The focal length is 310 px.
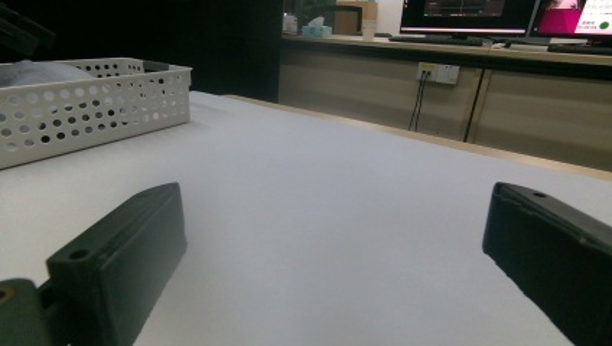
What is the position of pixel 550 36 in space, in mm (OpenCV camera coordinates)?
(1066, -591, 1354)

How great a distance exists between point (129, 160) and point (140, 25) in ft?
2.52

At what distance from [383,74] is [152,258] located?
153.8 centimetres

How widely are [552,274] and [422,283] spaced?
144mm

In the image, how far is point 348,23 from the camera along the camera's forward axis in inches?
79.14

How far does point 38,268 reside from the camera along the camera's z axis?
0.684ft

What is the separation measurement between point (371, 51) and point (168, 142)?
1.27m

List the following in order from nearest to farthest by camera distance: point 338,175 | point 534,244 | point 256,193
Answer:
point 534,244
point 256,193
point 338,175

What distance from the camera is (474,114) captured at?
1.35 m

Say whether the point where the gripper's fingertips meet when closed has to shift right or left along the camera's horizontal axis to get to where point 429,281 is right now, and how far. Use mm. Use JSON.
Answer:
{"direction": "right", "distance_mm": 73}

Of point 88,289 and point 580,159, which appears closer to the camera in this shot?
point 88,289

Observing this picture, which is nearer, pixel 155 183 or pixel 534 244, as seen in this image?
pixel 534 244

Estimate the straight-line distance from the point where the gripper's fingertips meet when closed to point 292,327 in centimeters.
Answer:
10.2

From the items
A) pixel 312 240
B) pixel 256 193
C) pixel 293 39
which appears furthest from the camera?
pixel 293 39

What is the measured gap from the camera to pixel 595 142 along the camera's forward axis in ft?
3.83

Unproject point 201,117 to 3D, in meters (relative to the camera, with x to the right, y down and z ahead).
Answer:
(-0.176, -0.093, 0.528)

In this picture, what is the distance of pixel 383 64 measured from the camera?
4.777ft

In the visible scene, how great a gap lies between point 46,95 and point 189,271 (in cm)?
28.6

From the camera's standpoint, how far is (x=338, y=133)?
0.47 m

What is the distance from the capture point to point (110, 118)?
15.78 inches

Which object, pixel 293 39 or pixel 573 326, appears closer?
pixel 573 326

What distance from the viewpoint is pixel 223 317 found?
0.586ft

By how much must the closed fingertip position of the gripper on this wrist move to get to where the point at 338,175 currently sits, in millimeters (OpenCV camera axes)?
(27, -4, 234)

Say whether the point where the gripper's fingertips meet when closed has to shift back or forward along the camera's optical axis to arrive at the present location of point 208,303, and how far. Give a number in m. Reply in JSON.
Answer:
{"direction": "forward", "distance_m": 0.076}

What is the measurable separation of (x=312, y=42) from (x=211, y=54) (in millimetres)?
634

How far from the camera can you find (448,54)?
1281mm

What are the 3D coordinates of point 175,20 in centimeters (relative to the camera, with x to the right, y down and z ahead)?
(-42.1, -49.1, 100.9)
